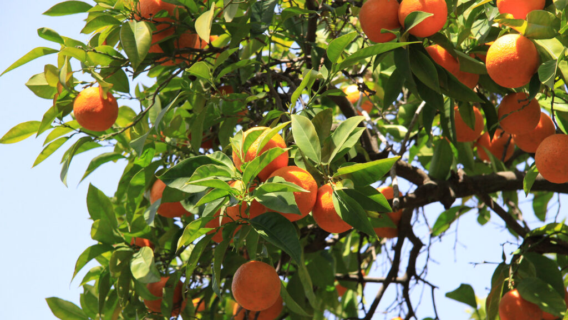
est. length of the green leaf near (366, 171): 9.1 cm.
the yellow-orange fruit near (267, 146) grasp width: 7.4 cm.
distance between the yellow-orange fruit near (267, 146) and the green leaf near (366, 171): 13.6 cm.
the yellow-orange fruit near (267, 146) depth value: 103.1 cm.
